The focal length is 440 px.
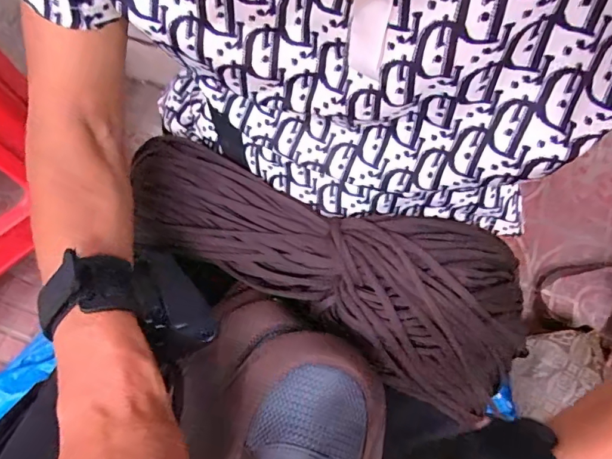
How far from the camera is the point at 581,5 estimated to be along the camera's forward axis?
0.611ft

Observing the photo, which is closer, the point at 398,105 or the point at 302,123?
the point at 398,105

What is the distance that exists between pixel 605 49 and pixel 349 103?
4.83 inches

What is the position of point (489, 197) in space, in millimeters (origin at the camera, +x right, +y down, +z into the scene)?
(145, -25, 345)

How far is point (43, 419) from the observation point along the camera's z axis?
300mm

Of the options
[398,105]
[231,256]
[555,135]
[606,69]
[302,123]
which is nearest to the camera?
[606,69]

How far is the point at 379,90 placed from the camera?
241mm

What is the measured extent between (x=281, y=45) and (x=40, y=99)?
165 millimetres

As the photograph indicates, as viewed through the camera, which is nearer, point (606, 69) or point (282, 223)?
point (606, 69)

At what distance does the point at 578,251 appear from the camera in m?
0.781

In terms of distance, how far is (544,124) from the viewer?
22.1 cm

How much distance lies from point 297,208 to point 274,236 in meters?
0.029

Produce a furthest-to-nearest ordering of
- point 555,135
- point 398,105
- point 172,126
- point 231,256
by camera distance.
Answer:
point 172,126, point 231,256, point 398,105, point 555,135

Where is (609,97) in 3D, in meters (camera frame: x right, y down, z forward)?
(0.129, -0.056, 0.185)

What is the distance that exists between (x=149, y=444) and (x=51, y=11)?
0.234 meters

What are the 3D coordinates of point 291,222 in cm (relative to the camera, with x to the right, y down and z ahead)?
(-1.1, -0.5, 33.9)

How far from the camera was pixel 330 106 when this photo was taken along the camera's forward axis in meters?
0.261

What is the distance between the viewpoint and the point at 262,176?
0.357 m

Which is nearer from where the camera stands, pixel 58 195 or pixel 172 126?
pixel 58 195

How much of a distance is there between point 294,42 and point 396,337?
206 mm

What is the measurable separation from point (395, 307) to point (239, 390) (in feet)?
0.395

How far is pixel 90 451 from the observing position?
0.190 meters

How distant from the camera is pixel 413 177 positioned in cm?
28.3
